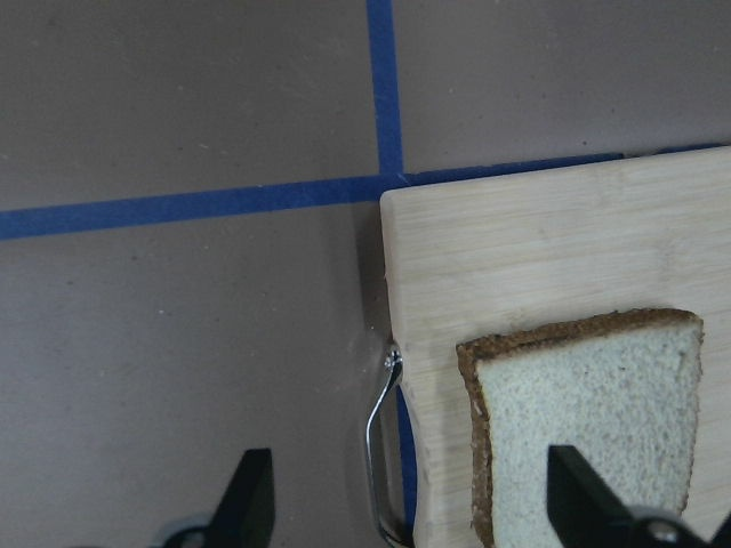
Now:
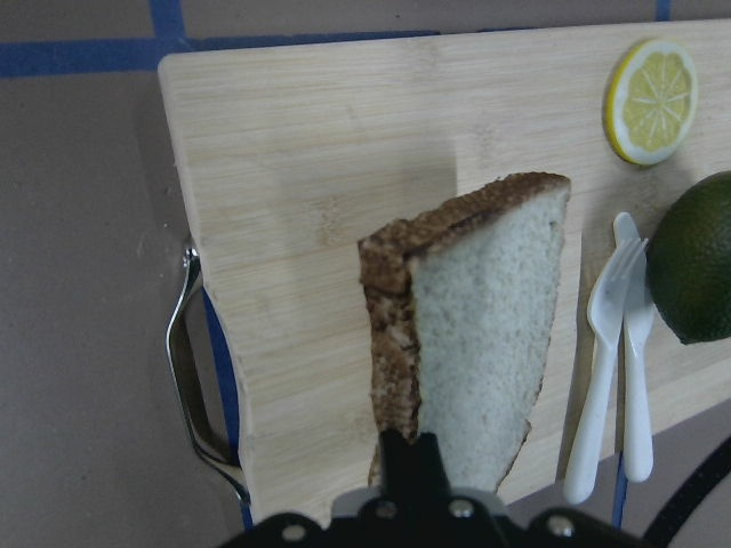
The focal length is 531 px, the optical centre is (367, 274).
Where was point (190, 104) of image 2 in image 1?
[408, 232]
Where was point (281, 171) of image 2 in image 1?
[477, 287]
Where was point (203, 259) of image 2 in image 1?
[406, 362]
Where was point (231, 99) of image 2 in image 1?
[441, 227]
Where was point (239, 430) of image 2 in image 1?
[415, 515]
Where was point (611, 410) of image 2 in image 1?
out of view
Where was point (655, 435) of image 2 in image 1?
out of view
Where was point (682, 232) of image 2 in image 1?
out of view
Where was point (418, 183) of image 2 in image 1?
[600, 295]
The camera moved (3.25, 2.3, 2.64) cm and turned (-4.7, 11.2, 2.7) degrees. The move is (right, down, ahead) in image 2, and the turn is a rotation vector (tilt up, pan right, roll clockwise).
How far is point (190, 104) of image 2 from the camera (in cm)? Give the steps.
In image 1: (408, 232)
Lens distortion: small
With the camera's turn undone = (408, 232) rotated by (4.7, -11.2, -2.7) degrees = (301, 188)
Parallax in x = 301 − 190 = 111 px
Pixels from centre = 301 − 367 = -66 px
Depth = (focal length × move right − pixels from centre × move ahead) ÷ parallax = (531 × 3.25 − (-66) × 2.64) ÷ 111 = (1725.75 − (-174.24)) ÷ 111 = 1899.99 ÷ 111 = 17.1 cm
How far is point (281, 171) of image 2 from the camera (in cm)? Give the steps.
In image 1: (477, 287)
Lens distortion: small
With the camera's turn undone = (477, 287) rotated by (4.7, -11.2, -2.7) degrees = (371, 241)
Parallax in x = 371 − 281 = 90 px
Pixels from centre = 371 − 367 = 4 px
Depth = (focal length × move right − pixels from centre × move ahead) ÷ parallax = (531 × 3.25 − 4 × 2.64) ÷ 90 = (1725.75 − 10.56) ÷ 90 = 1715.19 ÷ 90 = 19.1 cm
